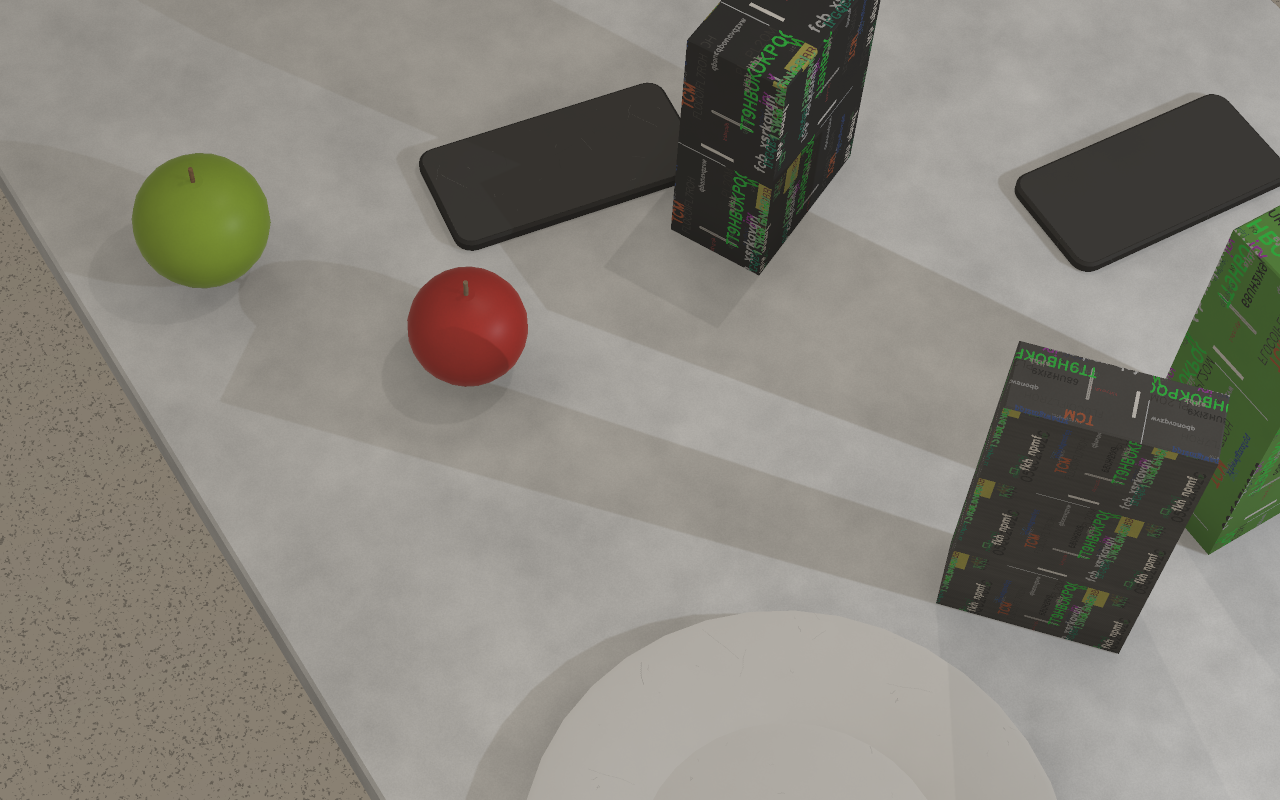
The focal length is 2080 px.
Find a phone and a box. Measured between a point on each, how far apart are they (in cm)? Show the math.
Phone: pixel (1149, 182), depth ≈ 118.8 cm
Box: pixel (1080, 495), depth ≈ 92.8 cm
Gap across the image ≈ 19.2 cm
Depth gap = 118.8 - 92.8 = 26.0 cm
Distance = √(gap across the image² + depth gap²) = √(19.2² + 26.0²) = 32.3 cm
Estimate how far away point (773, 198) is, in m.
1.098
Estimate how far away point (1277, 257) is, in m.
0.918
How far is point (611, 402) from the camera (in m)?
1.101
